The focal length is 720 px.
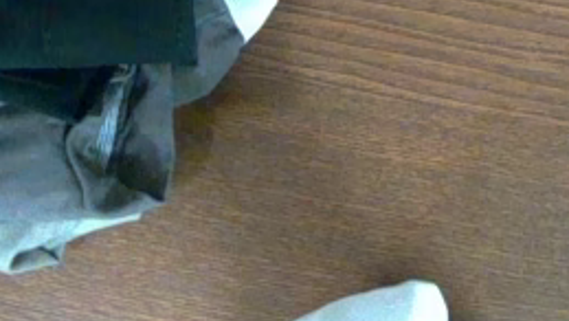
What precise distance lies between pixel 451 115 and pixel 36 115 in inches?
5.95

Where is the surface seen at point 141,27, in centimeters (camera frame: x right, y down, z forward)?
(-4.0, -3.8, 20.9)

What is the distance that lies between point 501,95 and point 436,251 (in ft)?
0.219

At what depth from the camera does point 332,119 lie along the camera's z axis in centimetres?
28.5

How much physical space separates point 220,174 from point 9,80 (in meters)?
0.091

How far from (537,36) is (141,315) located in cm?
19.4

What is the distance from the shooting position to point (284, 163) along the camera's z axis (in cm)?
28.8

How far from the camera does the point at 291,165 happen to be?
0.288m

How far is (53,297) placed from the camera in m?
0.302

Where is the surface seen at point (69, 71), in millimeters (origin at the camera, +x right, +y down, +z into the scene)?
(-67, -28, 233)

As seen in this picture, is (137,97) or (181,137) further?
(181,137)

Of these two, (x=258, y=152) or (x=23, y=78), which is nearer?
(x=23, y=78)

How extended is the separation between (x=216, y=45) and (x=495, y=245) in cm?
13.2

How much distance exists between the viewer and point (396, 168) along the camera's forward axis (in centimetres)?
28.1

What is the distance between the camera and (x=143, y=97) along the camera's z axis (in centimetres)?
25.0

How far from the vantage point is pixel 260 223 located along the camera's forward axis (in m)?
0.289

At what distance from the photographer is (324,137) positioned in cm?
28.6

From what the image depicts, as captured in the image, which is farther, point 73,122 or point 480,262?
point 480,262

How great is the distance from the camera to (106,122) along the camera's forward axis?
0.247 metres

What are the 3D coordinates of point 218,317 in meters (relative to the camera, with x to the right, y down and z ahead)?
(-0.026, 0.064, 0.292)
